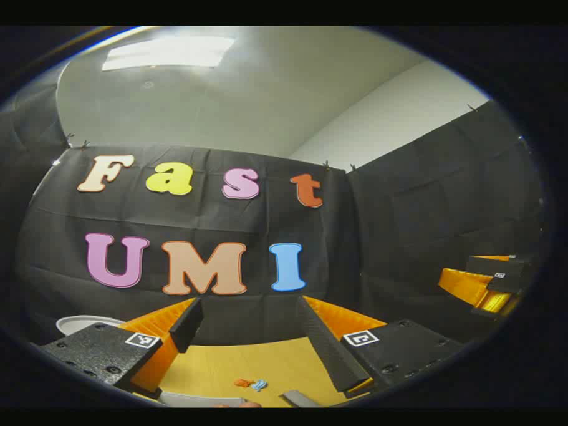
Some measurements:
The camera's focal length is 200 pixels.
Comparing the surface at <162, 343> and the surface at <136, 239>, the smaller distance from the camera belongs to the surface at <162, 343>.
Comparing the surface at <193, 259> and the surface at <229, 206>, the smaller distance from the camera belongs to the surface at <193, 259>.
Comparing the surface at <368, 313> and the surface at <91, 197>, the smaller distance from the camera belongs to the surface at <91, 197>.
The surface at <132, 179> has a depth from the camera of 64.1 cm.
